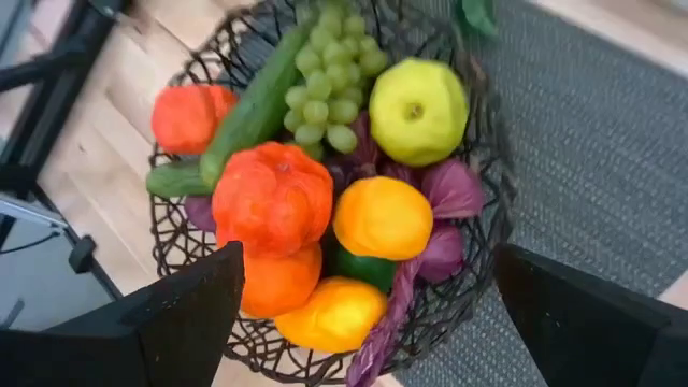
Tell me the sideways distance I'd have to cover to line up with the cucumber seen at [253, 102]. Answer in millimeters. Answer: 78 mm left.
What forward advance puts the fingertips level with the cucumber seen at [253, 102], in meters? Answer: 0.178 m.
